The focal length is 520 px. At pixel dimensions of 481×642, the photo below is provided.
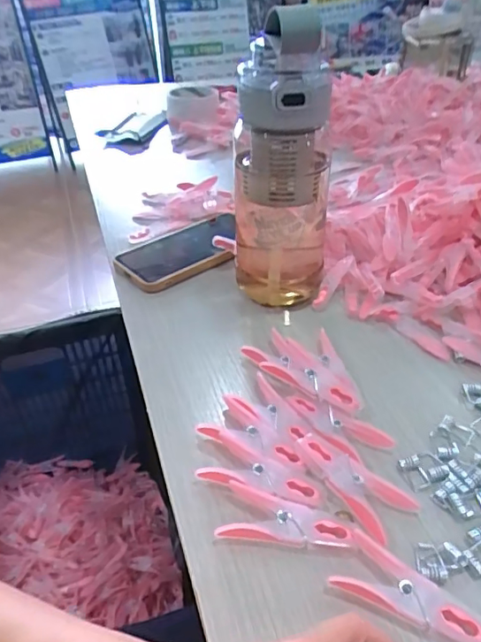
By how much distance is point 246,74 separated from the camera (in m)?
0.390

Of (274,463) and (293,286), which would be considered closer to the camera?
(274,463)

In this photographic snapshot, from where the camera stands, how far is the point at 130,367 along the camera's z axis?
3.619ft

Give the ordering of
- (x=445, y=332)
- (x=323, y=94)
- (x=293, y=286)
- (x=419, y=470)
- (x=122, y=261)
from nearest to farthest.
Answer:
(x=419, y=470)
(x=323, y=94)
(x=445, y=332)
(x=293, y=286)
(x=122, y=261)

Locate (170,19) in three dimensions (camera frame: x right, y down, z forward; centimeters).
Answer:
(-26.0, -111.1, 199.5)

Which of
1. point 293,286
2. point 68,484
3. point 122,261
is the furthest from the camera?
point 68,484

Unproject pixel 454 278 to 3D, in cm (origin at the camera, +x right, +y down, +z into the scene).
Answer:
(19.5, -3.9, 47.8)

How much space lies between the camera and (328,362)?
15.86 inches

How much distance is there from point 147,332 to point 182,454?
15.2 centimetres

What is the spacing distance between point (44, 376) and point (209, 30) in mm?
1463

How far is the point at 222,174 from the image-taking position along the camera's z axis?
2.547 feet

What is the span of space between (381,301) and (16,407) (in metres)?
0.907

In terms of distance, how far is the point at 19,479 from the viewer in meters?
1.135

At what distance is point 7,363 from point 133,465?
0.339 metres

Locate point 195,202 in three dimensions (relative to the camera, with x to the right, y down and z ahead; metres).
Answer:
(-0.053, -0.142, 0.636)

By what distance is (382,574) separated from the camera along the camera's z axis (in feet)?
0.917

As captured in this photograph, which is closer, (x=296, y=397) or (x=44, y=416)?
(x=296, y=397)

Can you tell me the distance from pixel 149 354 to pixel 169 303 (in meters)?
0.069

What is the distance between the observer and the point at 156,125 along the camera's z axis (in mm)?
917

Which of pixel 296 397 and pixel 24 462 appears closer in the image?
pixel 296 397

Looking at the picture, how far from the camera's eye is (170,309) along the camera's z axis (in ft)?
1.622

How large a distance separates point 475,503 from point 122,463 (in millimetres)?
958

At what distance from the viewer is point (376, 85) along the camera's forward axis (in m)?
0.822
